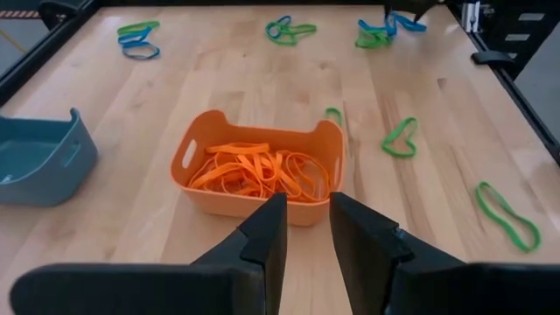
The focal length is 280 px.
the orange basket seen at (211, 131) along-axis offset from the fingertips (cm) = 20.6
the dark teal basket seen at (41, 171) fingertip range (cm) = 27.7
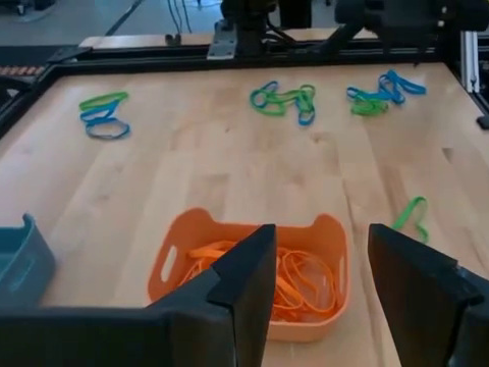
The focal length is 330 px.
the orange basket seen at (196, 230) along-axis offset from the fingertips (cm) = 18.2
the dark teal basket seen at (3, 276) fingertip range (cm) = 28.5
